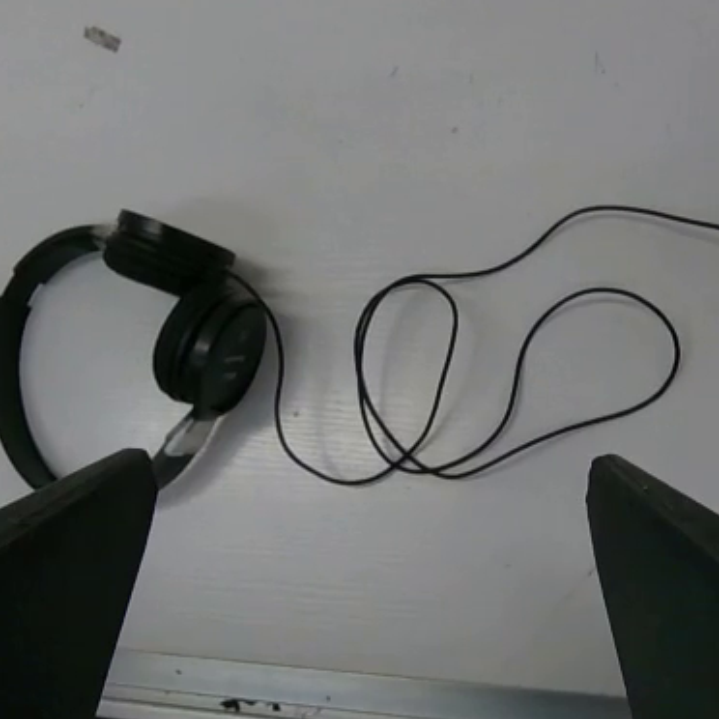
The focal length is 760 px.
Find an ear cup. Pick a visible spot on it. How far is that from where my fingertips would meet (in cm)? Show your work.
Where the fingertips would meet: pixel (366, 471), depth ≈ 14.9 cm
Ear cup: pixel (149, 252), depth ≈ 39.2 cm
Ahead = object depth - fingertip depth = 39.2 - 14.9 = 24.3 cm
Right of the fingertips ≈ -12.2 cm
Down from the fingertips ≈ -8.2 cm
Straight-line distance = √(ahead² + right² + down²) = √(24.3² + (-12.2)² + (-8.2)²) = 28.4 cm
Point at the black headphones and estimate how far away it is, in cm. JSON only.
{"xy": [213, 339], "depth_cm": 37.3}
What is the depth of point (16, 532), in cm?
9.9
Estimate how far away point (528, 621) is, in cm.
38.5
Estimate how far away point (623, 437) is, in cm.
38.8
